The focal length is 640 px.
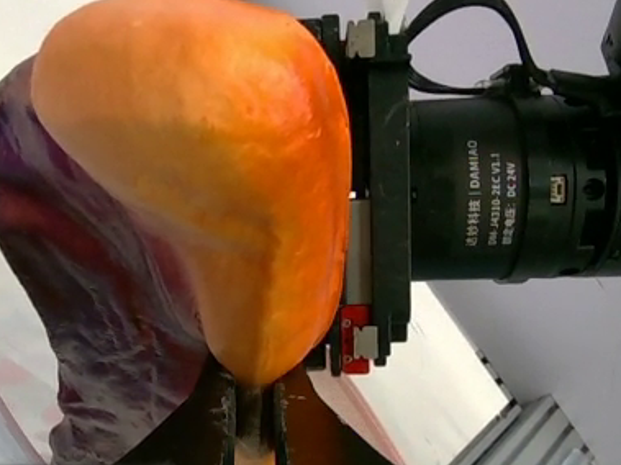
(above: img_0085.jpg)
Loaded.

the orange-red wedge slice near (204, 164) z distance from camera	9.6 centimeters
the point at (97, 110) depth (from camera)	9.7 centimeters
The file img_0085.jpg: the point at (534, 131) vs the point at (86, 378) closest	the point at (86, 378)
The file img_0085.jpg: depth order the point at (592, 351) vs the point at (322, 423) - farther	the point at (592, 351)
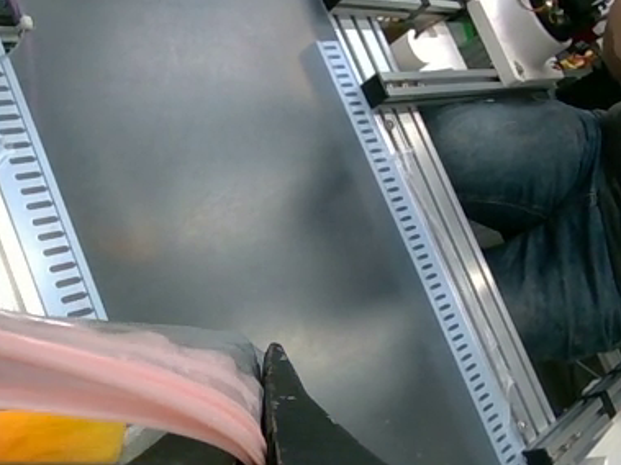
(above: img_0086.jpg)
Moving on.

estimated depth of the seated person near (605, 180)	96.7 centimeters
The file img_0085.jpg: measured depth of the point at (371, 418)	60.9 centimeters
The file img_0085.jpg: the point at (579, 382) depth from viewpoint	77.0 centimeters
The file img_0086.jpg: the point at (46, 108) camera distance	45.7 centimeters
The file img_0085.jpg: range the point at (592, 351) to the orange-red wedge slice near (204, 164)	75.4 centimeters
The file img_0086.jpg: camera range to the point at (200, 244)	50.4 centimeters
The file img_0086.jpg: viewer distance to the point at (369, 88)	72.3 centimeters
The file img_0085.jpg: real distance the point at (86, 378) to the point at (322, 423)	7.8 centimeters
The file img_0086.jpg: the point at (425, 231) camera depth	70.5 centimeters
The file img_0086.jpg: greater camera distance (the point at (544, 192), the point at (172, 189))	the point at (544, 192)
